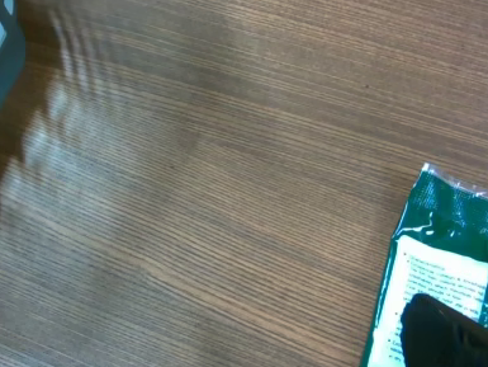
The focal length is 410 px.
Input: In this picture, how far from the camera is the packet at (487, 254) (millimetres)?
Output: 235 mm
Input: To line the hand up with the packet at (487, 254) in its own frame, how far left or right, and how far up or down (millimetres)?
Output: 172 mm to the right, 72 mm down
